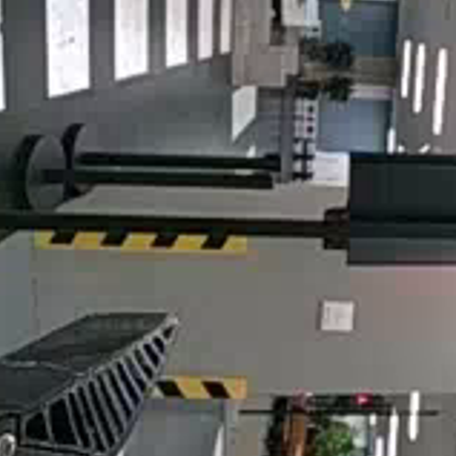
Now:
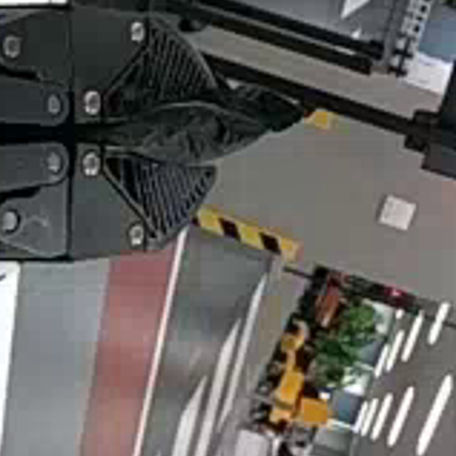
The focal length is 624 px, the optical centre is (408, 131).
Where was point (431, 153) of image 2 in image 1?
[352, 247]
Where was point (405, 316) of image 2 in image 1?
[379, 420]
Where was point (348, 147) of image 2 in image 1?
[270, 265]
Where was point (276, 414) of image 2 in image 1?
out of view
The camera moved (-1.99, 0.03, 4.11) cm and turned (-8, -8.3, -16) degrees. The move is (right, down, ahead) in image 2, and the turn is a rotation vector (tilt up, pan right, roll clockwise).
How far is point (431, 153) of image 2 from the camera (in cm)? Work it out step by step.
Same point in image 1: (352, 247)
Lens distortion: small
Without the rotation = (352, 247) rotated by (8, 8.3, 16) degrees = (424, 152)
Disparity in x = 424 - 431 = -7 px, too small to triangulate
Estimated depth: about 173.0 cm
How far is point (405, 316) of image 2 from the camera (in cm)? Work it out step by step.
Same point in image 1: (379, 420)
Lens distortion: small
Without the rotation = (379, 420) rotated by (8, 8.3, 16) degrees = (405, 314)
Disparity in y = 314 - 316 = -2 px, too small to triangulate
Estimated depth: about 1005.4 cm
